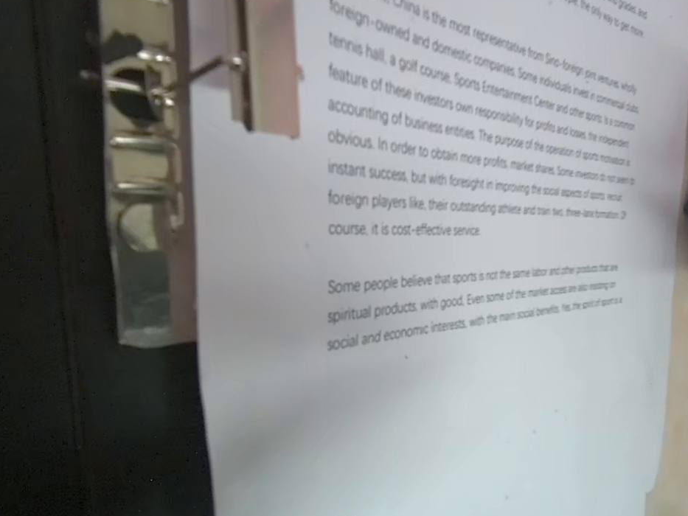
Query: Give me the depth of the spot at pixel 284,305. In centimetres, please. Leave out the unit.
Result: 11.3
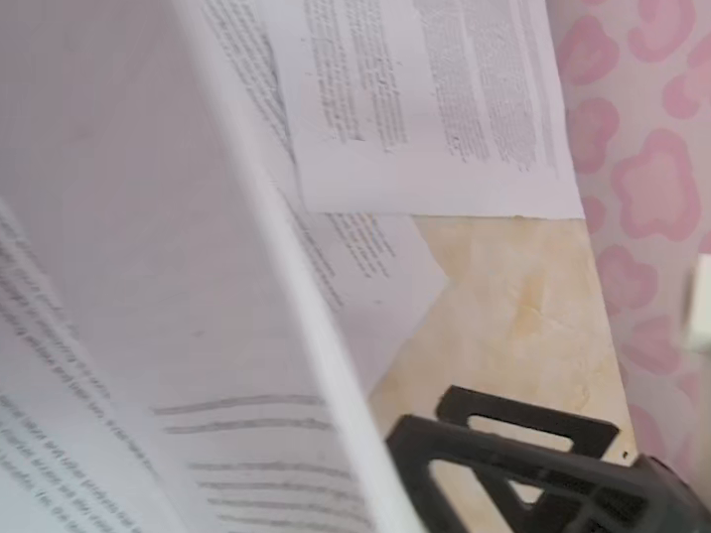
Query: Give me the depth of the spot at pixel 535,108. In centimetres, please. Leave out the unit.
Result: 53.1
